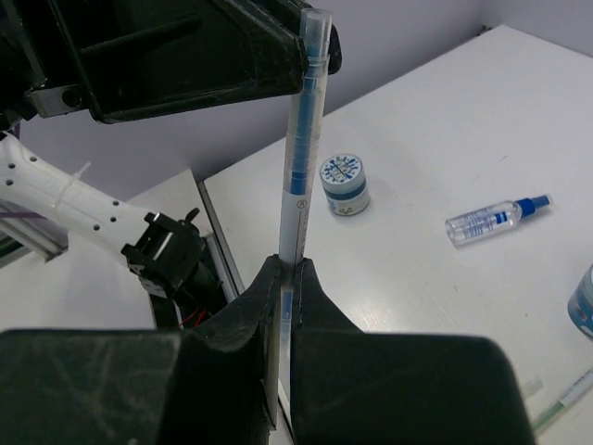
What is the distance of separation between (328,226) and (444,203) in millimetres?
170

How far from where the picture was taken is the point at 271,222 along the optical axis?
1.933 feet

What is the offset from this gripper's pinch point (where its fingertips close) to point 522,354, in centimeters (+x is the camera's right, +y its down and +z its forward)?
(23.3, 12.2, 22.7)

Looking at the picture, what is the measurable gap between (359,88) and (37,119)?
59.2 cm

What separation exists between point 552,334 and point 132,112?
1.445ft

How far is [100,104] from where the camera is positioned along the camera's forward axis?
0.123 metres

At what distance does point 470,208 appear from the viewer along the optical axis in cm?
50.2

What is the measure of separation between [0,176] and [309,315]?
452 mm

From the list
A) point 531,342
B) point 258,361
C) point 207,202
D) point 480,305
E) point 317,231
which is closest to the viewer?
point 258,361

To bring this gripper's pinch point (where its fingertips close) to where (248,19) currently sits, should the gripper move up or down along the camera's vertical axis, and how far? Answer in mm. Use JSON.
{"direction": "up", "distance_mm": 69}

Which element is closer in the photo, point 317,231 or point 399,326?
point 399,326

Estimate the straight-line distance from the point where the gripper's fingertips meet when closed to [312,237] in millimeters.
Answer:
399

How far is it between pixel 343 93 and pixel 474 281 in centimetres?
49.0

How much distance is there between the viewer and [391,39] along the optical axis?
73.4 cm

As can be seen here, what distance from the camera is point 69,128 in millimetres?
594

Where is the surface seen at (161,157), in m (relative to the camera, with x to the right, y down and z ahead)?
(-0.273, -0.120, 0.693)

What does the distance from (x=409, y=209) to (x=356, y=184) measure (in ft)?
0.291

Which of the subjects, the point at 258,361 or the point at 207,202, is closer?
the point at 258,361

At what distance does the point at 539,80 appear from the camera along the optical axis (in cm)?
61.9

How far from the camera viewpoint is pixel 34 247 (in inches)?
26.31

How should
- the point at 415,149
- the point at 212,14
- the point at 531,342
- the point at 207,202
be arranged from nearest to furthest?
the point at 212,14 < the point at 531,342 < the point at 415,149 < the point at 207,202

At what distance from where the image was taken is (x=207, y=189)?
686 millimetres

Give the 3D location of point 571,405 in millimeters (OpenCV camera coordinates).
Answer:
(251, 175, 339)

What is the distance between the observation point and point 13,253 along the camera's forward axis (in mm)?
733

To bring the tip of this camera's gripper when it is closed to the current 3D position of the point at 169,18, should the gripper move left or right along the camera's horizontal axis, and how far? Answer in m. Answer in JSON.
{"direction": "left", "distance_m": 0.033}

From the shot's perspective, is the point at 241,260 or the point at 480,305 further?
the point at 241,260

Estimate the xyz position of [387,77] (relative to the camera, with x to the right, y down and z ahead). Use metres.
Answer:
(0.181, -0.310, 0.789)
